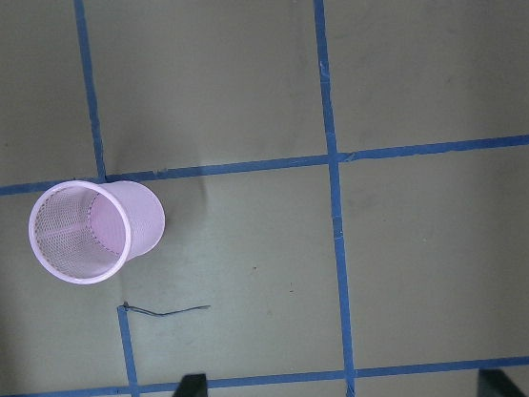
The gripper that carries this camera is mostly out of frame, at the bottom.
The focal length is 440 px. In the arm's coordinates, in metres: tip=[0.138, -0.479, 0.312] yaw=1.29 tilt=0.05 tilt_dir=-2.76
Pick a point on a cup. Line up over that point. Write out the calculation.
Cup: pixel (91, 232)
Going straight down, the gripper lands at: (327, 253)
Gap right in the picture ≈ -0.248 m
Gap up in the picture ≈ 0.029 m
Picture right, in the arm's axes = (cos(yaw), sin(yaw)) = (cos(1.29), sin(1.29)) = (0.277, 0.961)
Picture up, in the arm's axes = (-sin(yaw), cos(yaw)) = (-0.961, 0.277)
Move = gap right * picture right + gap up * picture up = -0.248 * (0.277, 0.961) + 0.029 * (-0.961, 0.277) = (-0.097, -0.230) m
Goal = tip + move = (0.138, -0.479) + (-0.097, -0.230) = (0.041, -0.709) m
Distance to move = sqrt((-0.097)^2 + (-0.230)^2) = 0.250 m
Already lined up (within 0.02 m)? 0.250 >= 0.02, so no
